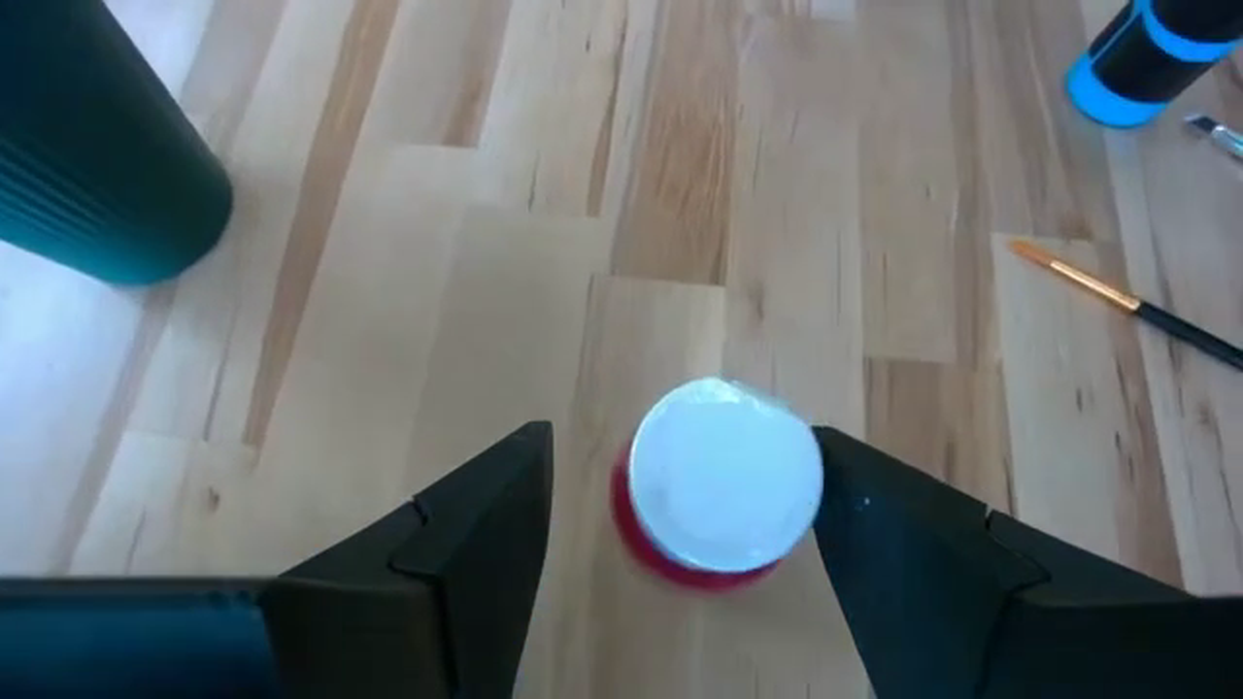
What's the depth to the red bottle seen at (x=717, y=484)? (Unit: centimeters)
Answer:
8.7 cm
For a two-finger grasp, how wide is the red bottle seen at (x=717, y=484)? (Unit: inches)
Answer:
1.1 in
